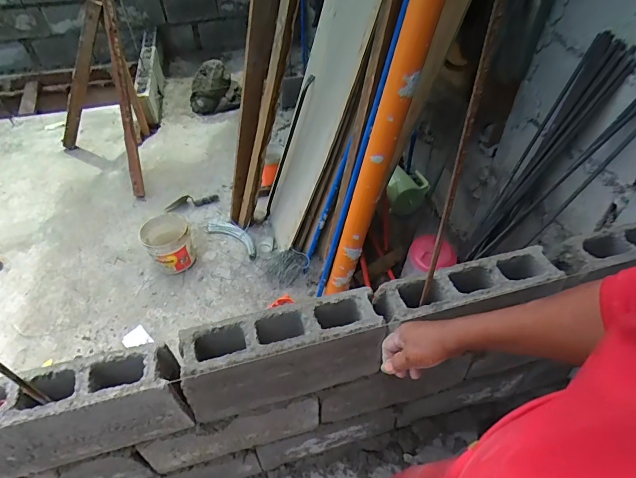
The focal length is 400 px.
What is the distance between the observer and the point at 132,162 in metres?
2.164

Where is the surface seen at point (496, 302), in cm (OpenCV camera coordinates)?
(35.5, 12.7, 79.9)

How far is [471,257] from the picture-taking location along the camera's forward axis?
1396 millimetres

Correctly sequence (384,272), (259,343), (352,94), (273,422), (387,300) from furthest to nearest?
(384,272) > (352,94) > (273,422) > (387,300) > (259,343)

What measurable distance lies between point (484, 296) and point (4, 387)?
35.20 inches

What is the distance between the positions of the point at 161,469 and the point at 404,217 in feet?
4.380

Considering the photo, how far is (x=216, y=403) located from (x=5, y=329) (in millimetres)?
1324

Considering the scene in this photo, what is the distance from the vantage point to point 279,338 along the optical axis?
757 mm

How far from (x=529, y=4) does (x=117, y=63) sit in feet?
6.821

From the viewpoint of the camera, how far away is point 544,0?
3.093 feet

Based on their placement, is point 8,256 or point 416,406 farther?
point 8,256

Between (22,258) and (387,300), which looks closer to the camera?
(387,300)

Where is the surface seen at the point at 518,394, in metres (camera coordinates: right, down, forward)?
(0.643, 0.496, 1.288)

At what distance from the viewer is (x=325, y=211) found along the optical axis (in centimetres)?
156.6

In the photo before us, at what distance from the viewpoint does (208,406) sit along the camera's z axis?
0.790 m

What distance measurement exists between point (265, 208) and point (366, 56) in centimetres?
104.9

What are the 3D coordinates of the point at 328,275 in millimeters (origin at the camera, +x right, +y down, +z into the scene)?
(42, 142, 1577)

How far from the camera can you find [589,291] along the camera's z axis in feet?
1.396

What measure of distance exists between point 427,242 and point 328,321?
29.54 inches

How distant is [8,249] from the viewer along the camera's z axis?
6.311 feet

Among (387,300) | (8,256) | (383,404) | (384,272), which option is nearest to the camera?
(387,300)

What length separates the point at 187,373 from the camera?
0.701 metres

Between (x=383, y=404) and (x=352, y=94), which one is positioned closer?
(x=383, y=404)
